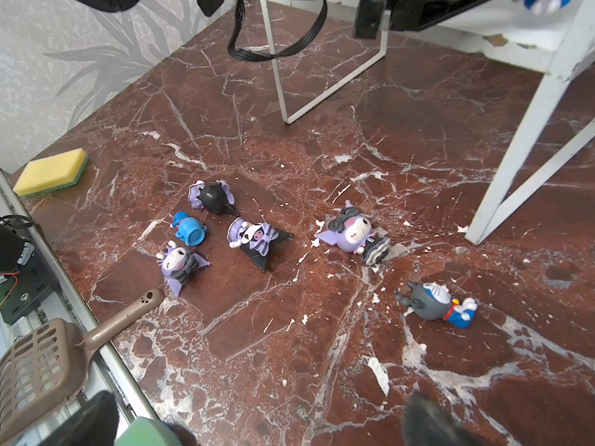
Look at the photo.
(1) If y counts upward from the bottom of the image, does min(y of the brown scoop at pixel (42, 370), y of the grey-headed toy at pixel (434, 300)) equal the y of the brown scoop at pixel (42, 370)?
Solution: yes
(2) Suppose the grey-headed toy at pixel (434, 300) is rotated so it points at the small blue toy at pixel (188, 230). Does it then point right or left in the camera's view?
Solution: left
(3) Claim one: the small blue toy at pixel (188, 230) sits left of the grey-headed toy at pixel (434, 300). Claim two: the small blue toy at pixel (188, 230) sits right of the grey-headed toy at pixel (434, 300). Which claim is true, the second claim or the first claim?
Solution: the first claim
(4) Suppose a radar at the camera lens pinged once. Would the echo off the small blue toy at pixel (188, 230) arrive after the echo off the grey-headed toy at pixel (434, 300)?
Solution: yes
(5) In top-left-origin pixel coordinates, is the y of the small blue toy at pixel (188, 230) minus the y of the brown scoop at pixel (42, 370) positive or negative?
Solution: negative
(6) Once the picture is rotated 180 degrees, which would have the smaller top-origin y pixel value, the small blue toy at pixel (188, 230) or the grey-headed toy at pixel (434, 300)?
Solution: the grey-headed toy
